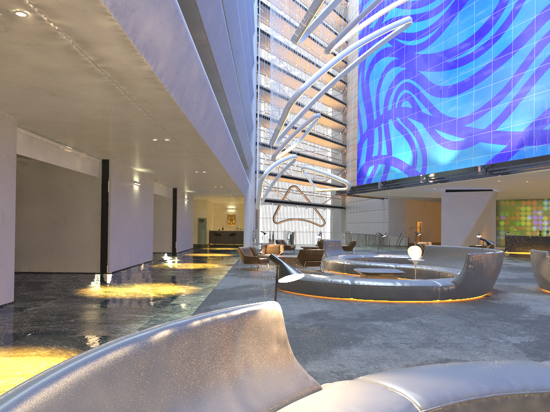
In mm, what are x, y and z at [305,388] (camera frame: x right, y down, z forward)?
(201, 1083, 3105)

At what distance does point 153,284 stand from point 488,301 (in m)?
7.68

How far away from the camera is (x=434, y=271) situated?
1277 cm

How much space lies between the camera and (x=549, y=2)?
73.7 feet

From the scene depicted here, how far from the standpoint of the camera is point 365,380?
3.39 meters

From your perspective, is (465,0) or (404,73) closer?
(465,0)

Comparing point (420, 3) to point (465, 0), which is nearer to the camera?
point (465, 0)

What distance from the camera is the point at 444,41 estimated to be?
29.7m

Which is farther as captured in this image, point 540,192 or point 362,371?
point 540,192

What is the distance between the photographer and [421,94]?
31.9m

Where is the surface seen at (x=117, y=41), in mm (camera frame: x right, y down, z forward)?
(-1684, -1945, 5103)

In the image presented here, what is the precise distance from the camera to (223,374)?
104 inches

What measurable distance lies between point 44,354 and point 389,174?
32.6m

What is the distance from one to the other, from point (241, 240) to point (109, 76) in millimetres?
31487

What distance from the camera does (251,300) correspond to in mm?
9431

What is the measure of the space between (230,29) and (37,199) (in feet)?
29.4

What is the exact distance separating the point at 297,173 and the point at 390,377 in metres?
46.4

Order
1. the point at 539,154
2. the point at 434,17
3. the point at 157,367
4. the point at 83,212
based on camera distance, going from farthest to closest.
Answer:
the point at 434,17, the point at 539,154, the point at 83,212, the point at 157,367

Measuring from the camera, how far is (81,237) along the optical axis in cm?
1430

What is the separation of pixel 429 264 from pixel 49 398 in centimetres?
1323

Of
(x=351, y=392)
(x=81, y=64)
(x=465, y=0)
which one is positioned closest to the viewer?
(x=351, y=392)

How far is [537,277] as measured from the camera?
11.5 meters

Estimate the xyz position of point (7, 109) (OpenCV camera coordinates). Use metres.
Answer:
(-4.61, -1.95, 8.20)
